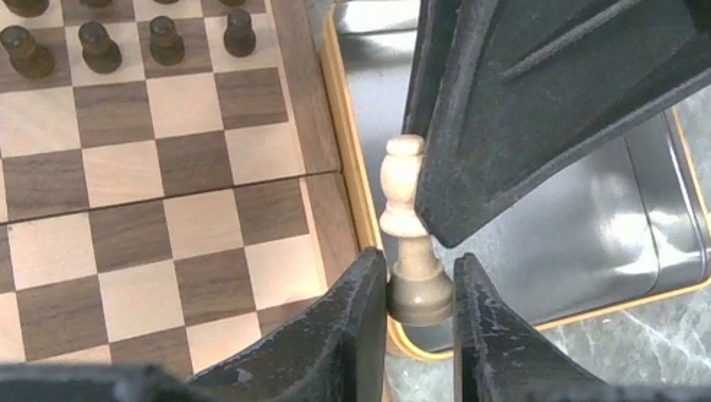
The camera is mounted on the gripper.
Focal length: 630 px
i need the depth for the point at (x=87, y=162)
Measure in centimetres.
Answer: 29.6
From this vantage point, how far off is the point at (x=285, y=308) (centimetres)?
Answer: 29.6
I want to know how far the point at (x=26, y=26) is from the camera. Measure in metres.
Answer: 0.305
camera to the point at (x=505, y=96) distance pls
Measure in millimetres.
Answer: 122
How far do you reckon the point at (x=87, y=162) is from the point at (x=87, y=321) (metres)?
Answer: 0.069
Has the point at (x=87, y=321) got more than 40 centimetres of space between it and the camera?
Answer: no
